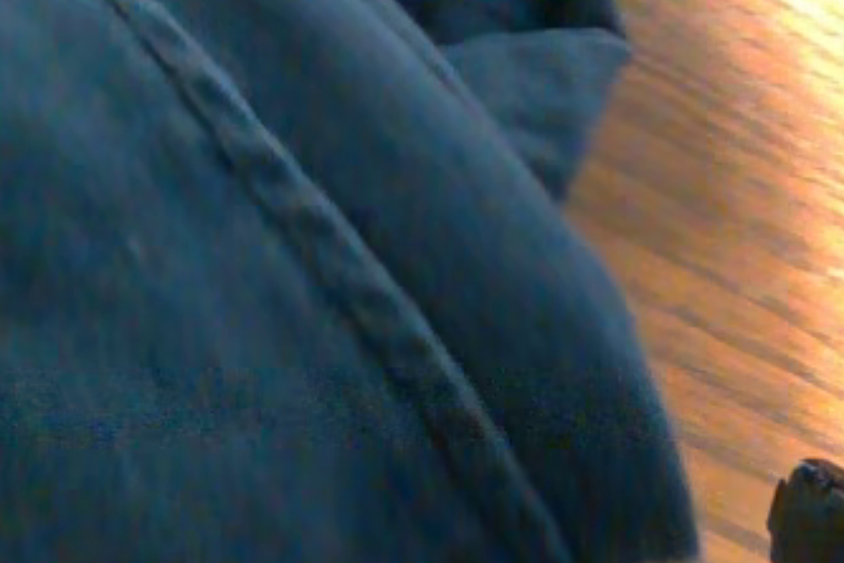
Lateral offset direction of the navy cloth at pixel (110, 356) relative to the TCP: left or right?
left
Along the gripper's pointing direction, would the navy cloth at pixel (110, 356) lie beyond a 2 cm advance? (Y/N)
Y
